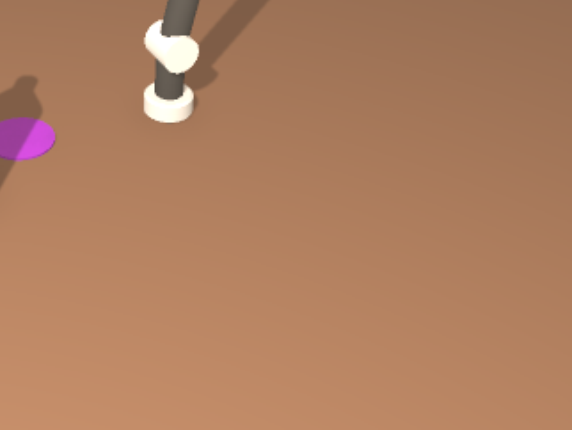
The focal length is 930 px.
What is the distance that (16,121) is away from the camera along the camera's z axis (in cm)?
140.0

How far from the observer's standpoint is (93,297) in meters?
1.153

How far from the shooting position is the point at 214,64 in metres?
1.597

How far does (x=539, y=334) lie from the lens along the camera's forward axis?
1209mm

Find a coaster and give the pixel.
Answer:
(20, 139)

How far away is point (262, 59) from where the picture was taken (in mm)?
1628

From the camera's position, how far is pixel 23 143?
53.62 inches

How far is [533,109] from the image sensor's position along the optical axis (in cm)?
160.3

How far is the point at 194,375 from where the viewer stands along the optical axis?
42.71 inches
